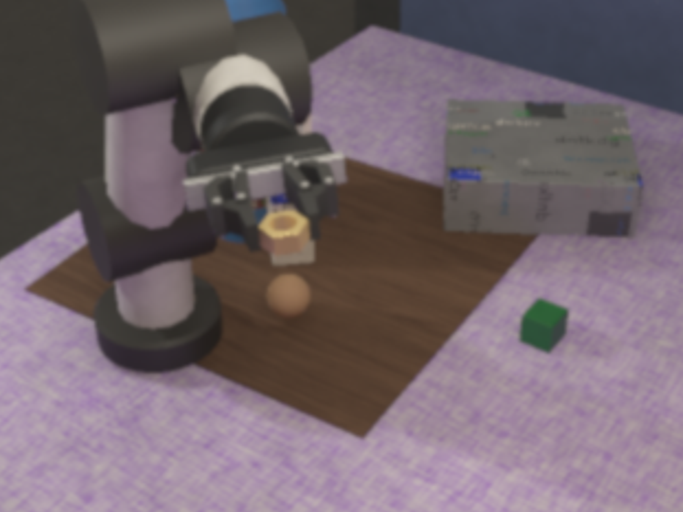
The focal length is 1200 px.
A straight line from the ball seen at x=288, y=295 to the nut seen at x=284, y=234 would be 38.8 cm long.
Of the block seen at x=543, y=326 and the nut seen at x=284, y=234, the one farther from the camera is the block.
Of the pair the point at x=400, y=126 and the point at x=629, y=218, the one farther out is the point at x=400, y=126.
From where the picture was taken, the ball seen at x=288, y=295 is about 108.0 cm away.
The box seen at x=541, y=168 lies at roughly 120.1 cm from the camera.
The scene depth at the point at x=473, y=152 is 122.6 cm.
Depth comparison of the point at x=159, y=390 and the point at x=170, y=93: the farther is the point at x=159, y=390.
